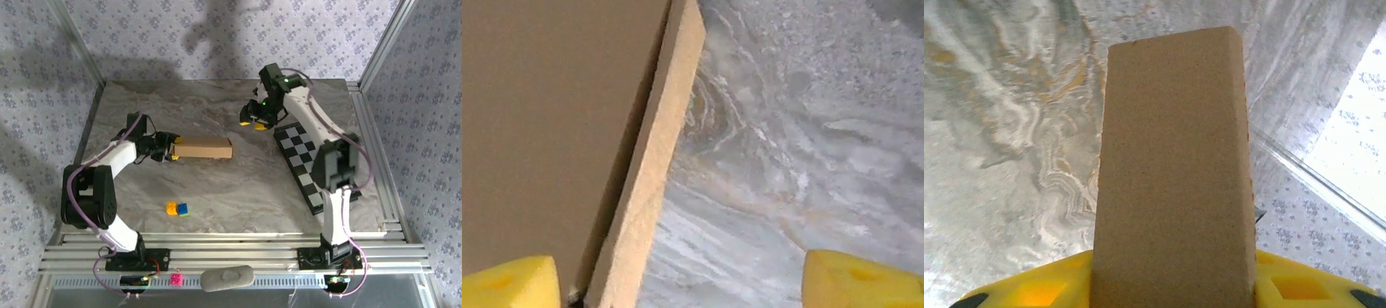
Q: How far from the tips of my gripper is the narrow side strip at [650, 154]?
A: 0.109 m
